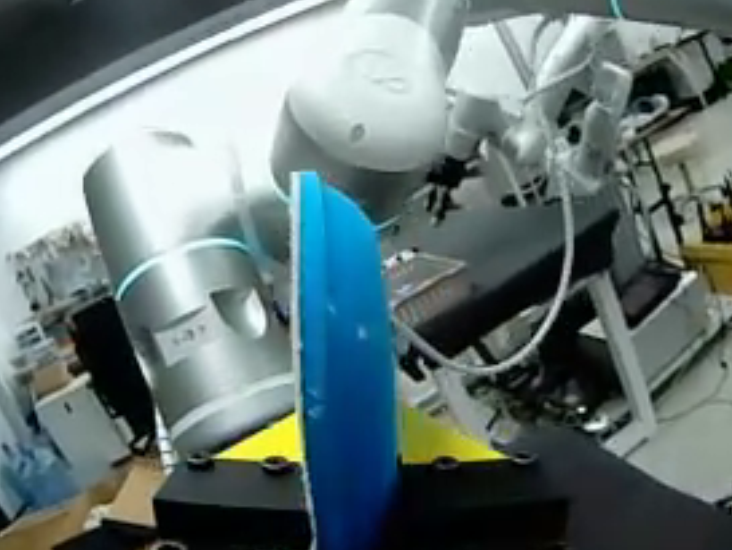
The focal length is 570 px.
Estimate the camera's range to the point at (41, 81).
approximately 370.1 cm
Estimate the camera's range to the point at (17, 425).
approximately 366.9 cm
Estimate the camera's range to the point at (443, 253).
approximately 175.8 cm
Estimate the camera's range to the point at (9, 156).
approximately 411.6 cm
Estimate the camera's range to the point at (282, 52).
approximately 450.6 cm
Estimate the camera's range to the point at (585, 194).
approximately 182.5 cm
